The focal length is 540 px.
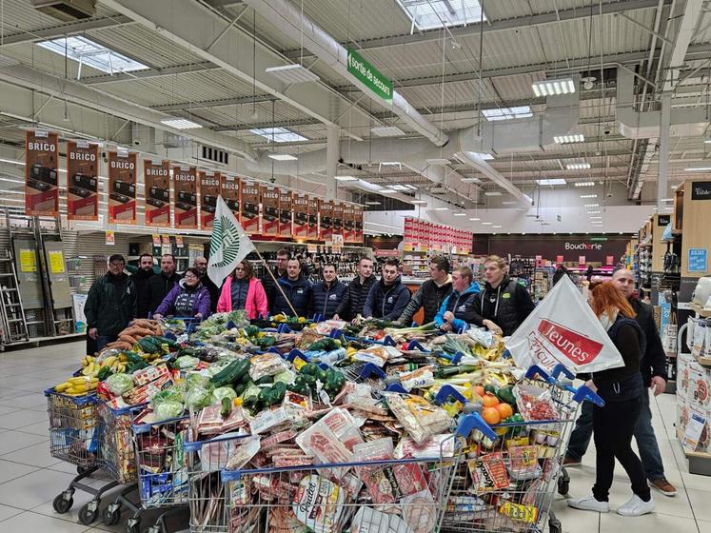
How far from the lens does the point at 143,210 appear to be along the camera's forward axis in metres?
15.5

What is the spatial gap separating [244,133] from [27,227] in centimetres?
761

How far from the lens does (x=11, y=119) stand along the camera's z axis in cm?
1388

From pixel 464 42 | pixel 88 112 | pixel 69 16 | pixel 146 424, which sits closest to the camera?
pixel 146 424

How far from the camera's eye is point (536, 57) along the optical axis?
10.6 metres

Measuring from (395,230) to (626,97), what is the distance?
18825 mm

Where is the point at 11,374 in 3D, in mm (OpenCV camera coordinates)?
(-5052, 1588, 7891)

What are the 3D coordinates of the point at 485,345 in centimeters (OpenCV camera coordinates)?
(86, 53, 356)

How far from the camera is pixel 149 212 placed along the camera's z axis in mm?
8516

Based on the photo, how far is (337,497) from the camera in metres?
2.26

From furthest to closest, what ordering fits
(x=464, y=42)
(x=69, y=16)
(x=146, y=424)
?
(x=464, y=42) → (x=69, y=16) → (x=146, y=424)

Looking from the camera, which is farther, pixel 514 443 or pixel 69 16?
pixel 69 16

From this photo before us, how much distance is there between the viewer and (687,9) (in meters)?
6.68

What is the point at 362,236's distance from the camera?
15.1 metres

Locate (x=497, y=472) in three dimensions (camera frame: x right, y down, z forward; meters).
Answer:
(0.63, 0.91, 2.38)

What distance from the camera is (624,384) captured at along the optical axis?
337 centimetres

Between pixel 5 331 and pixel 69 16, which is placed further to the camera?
pixel 5 331

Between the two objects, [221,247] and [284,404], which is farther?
[221,247]

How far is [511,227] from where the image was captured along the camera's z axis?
30109 mm

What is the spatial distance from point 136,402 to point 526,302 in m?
3.55

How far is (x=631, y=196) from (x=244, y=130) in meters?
19.7

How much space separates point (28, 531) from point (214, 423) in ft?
5.95

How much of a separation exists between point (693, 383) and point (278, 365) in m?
3.71
